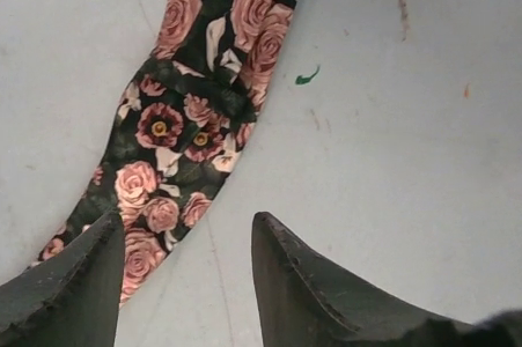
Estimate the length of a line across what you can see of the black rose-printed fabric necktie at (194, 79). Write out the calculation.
Actual size: about 6.2 cm
Opposite edges: (147, 59), (262, 108)
Apparent size = sqrt((262 - 147)^2 + (108 - 59)^2) = 125 px
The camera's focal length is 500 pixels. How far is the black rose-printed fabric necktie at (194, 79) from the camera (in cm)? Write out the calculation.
Depth = focal length * actual size / apparent size = 500 * 6.2 / 125 = 24.8 cm
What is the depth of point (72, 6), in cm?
28.7
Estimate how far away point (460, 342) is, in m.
0.04
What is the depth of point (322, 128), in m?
0.22
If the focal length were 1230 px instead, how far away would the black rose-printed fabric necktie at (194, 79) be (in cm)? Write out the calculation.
Depth = focal length * actual size / apparent size = 1230 * 6.2 / 125 = 61.0 cm
